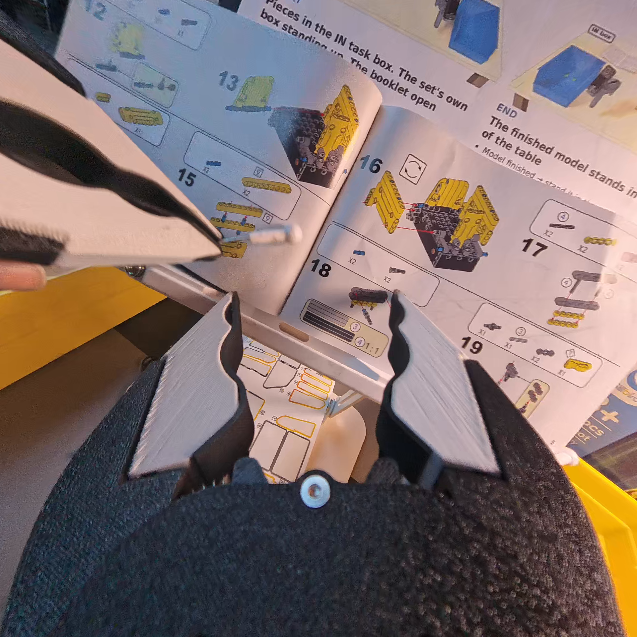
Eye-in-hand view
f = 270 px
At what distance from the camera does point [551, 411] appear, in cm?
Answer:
approximately 13.8 cm
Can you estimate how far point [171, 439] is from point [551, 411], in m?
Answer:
approximately 0.174 m
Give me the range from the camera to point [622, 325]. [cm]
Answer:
approximately 13.0 cm
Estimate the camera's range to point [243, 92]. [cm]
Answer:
approximately 14.0 cm
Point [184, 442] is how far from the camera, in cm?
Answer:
approximately 6.4 cm
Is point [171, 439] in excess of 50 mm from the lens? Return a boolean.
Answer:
true
